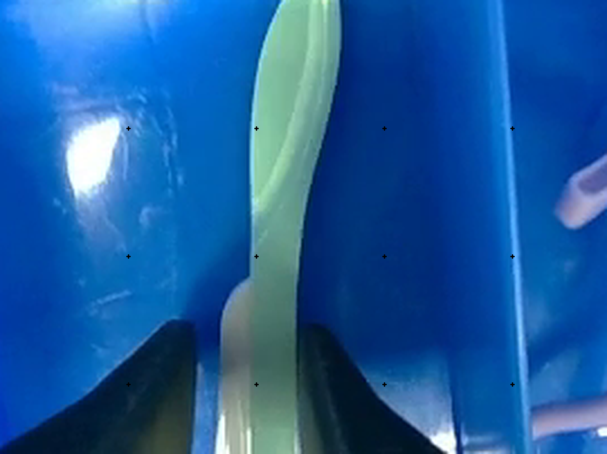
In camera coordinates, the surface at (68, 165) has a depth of one hundred forty millimetres.
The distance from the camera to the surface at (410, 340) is one hundred forty-seven millimetres.
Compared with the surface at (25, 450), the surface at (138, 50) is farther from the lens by forty-five millimetres.
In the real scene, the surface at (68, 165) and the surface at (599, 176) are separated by eighty millimetres, point to point.
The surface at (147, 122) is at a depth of one hundred thirty-eight millimetres.
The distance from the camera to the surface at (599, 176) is one hundred eighteen millimetres.
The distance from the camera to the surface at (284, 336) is one hundred forty-two millimetres.
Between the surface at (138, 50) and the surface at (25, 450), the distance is sixty-seven millimetres.
